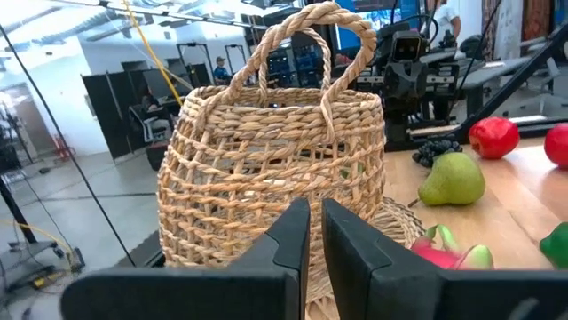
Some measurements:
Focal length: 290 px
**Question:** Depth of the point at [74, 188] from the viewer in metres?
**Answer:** 4.08 meters

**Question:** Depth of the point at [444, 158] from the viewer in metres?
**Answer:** 0.43 meters

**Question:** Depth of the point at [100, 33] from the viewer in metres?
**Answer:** 4.58 meters

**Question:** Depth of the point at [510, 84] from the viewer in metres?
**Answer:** 0.70 meters

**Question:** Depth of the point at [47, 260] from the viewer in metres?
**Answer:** 2.37 meters

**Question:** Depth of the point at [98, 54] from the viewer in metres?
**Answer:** 4.63 meters

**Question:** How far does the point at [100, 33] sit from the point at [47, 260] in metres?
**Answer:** 3.78 meters

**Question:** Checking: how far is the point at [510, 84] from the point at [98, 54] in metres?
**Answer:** 5.55 meters

